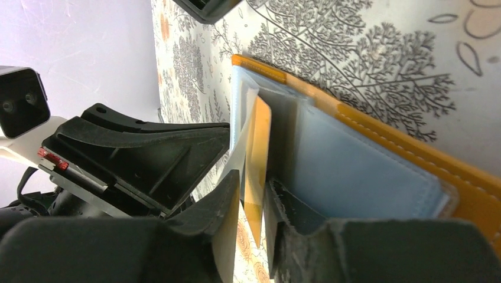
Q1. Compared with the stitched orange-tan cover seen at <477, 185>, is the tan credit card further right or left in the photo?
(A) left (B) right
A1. (A) left

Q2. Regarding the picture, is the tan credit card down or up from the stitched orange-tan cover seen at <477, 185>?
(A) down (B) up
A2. (B) up

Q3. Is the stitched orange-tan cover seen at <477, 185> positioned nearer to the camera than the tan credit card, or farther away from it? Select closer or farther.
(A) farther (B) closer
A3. (B) closer

